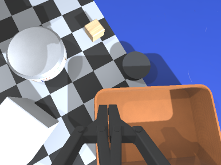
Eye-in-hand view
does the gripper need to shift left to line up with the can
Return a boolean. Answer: true
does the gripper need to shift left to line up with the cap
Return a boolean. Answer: false
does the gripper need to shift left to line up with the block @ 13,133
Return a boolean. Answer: true
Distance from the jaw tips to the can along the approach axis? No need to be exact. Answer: 11 centimetres
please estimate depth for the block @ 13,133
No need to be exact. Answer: 17 centimetres
